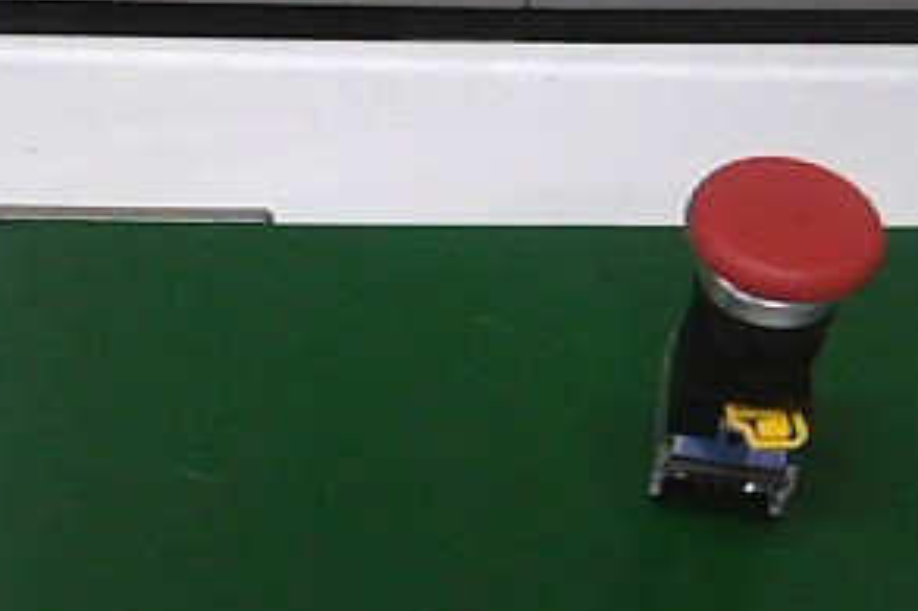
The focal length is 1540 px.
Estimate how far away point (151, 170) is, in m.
0.51
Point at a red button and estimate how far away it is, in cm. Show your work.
Pixel: (784, 230)
Edges: (690, 230), (881, 230)
Span in the image = 881 - 690 = 191 px
Actual span ~ 3.7 cm
Distance = focal length * actual span / span in the image = 1540 * 3.7 / 191 = 29.8 cm
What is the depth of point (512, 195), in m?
0.51
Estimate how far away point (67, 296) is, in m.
0.38
